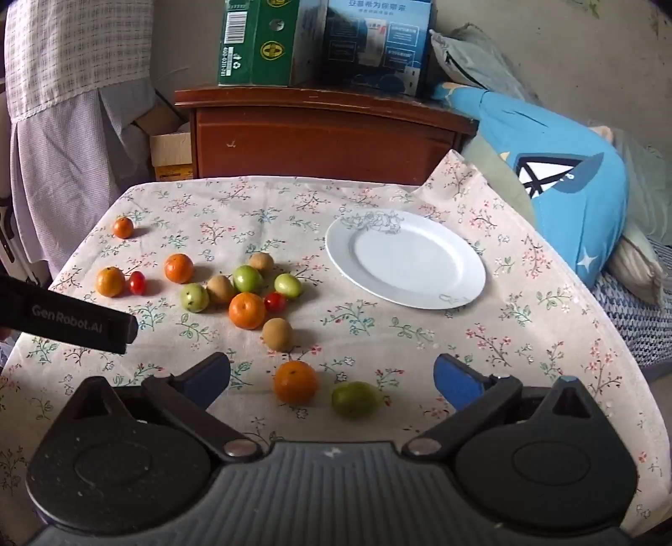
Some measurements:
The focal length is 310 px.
Input: What depth would a depth sensor at the camera report for the surface at 414,234?
A. 11.7 in
B. 16.9 in
Output: B. 16.9 in
Input: If you measured from the camera, would the surface at 589,332 or the surface at 250,61 be closer?
A. the surface at 589,332
B. the surface at 250,61
Output: A. the surface at 589,332
Input: In this picture, how far from the camera is the surface at 281,373?
A. 8.6 in
B. 2.4 in
C. 3.6 in
D. 5.6 in
Output: A. 8.6 in
Input: What's the depth of the surface at 99,238 in this frame?
A. 9.2 in
B. 13.6 in
C. 6.2 in
Output: B. 13.6 in
